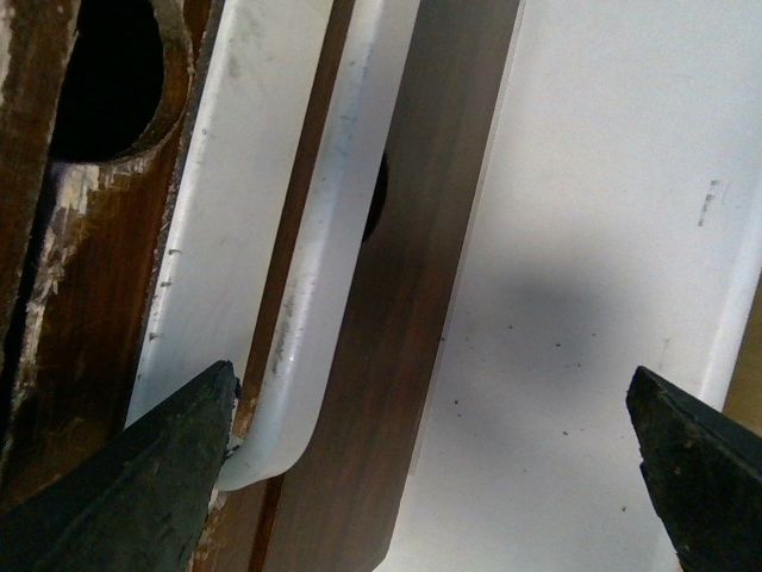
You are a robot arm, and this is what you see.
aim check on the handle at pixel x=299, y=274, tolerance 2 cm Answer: Nope
